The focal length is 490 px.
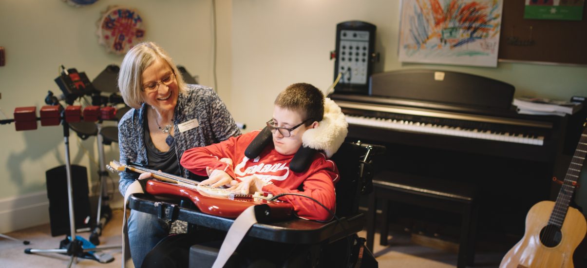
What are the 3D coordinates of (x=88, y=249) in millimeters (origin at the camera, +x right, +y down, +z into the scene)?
(-1193, 673, 2824)

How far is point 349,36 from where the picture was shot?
3387 mm

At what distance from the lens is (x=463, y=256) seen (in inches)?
105

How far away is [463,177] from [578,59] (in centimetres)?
99

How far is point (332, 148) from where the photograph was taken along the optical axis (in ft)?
5.27

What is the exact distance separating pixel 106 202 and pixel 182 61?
4.19 feet

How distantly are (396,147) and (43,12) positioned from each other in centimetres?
245

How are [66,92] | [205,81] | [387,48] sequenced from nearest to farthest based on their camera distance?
[66,92] → [387,48] → [205,81]

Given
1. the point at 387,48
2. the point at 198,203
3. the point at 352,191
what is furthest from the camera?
the point at 387,48

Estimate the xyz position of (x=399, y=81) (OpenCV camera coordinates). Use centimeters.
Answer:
(70, -35, 319)

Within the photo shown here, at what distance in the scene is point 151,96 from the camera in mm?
2008

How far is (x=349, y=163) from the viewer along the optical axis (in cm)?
172

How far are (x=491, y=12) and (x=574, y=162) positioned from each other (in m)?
1.23

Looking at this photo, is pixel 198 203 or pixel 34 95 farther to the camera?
pixel 34 95

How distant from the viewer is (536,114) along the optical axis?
2.71 m

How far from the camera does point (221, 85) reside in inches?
170

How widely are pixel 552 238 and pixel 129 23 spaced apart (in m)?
2.98

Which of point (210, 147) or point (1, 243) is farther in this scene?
point (1, 243)

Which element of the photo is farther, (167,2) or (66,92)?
(167,2)

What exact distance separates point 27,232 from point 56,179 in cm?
44

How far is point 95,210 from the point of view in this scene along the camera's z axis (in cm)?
342

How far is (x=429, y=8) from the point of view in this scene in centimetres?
327

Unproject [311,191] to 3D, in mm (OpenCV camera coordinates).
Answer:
(53, 175, 1476)
